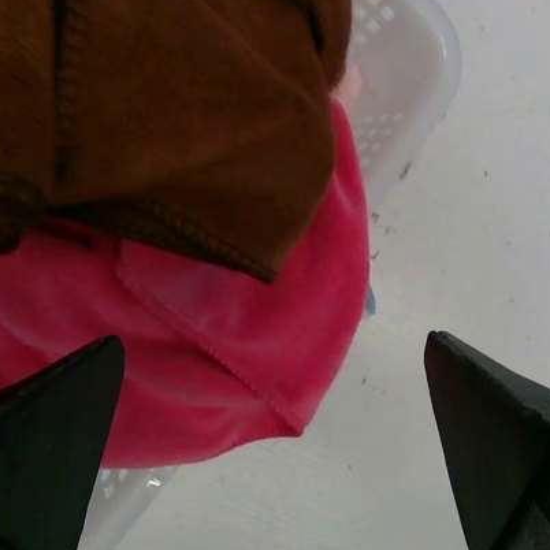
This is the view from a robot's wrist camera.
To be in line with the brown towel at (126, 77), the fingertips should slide four centimetres to the left.
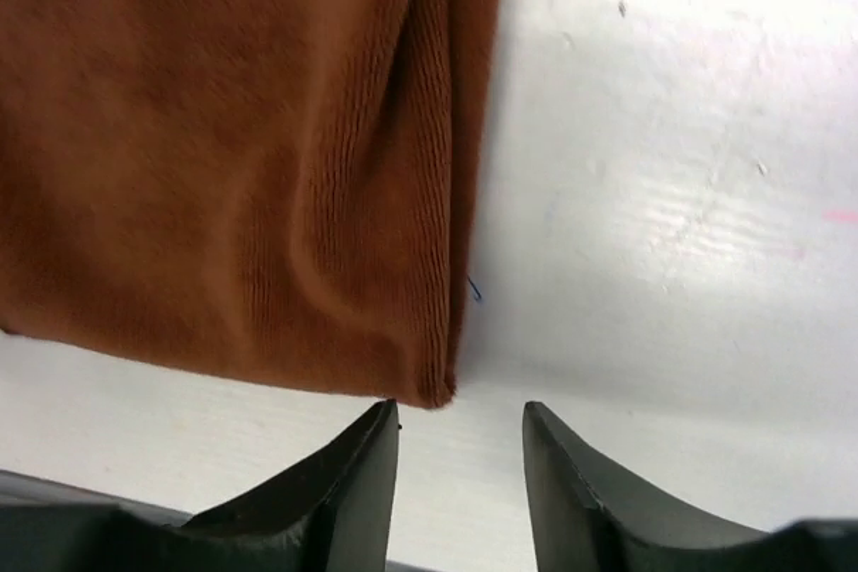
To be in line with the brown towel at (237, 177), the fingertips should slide six centimetres to the left.
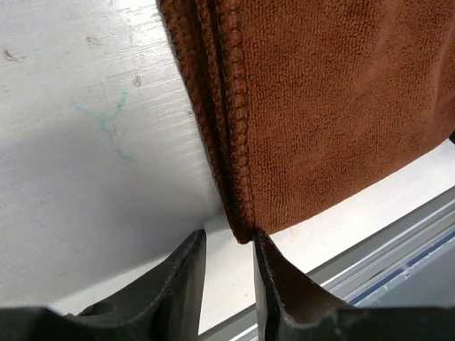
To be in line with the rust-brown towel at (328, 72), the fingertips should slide four centimetres to the right.
